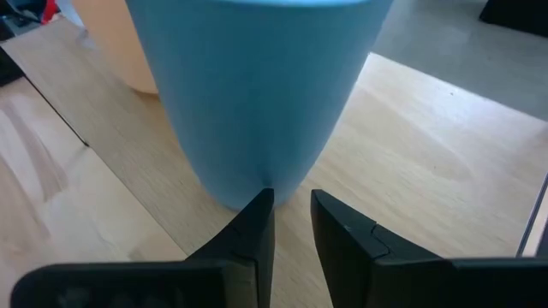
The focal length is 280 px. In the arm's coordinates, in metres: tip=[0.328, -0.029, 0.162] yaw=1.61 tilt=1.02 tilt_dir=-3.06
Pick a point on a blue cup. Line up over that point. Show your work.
Blue cup: at (255, 60)
Where the gripper would land: (299, 231)
Error right in the picture ≈ -0.011 m
Error up in the picture ≈ 0.007 m
Picture right, in the arm's axes = (cos(yaw), sin(yaw)) = (cos(1.61), sin(1.61)) = (-0.039, 0.999)
Picture up, in the arm's axes = (-sin(yaw), cos(yaw)) = (-0.999, -0.039)
Move = error right * picture right + error up * picture up = -0.011 * (-0.039, 0.999) + 0.007 * (-0.999, -0.039) = (-0.007, -0.011) m
New position = tip + move = (0.328, -0.029) + (-0.007, -0.011) = (0.321, -0.040) m
Length of the move = sqrt((-0.007)^2 + (-0.011)^2) = 0.013 m
Lined up already (within 0.02 m)? 0.013 < 0.02, so yes
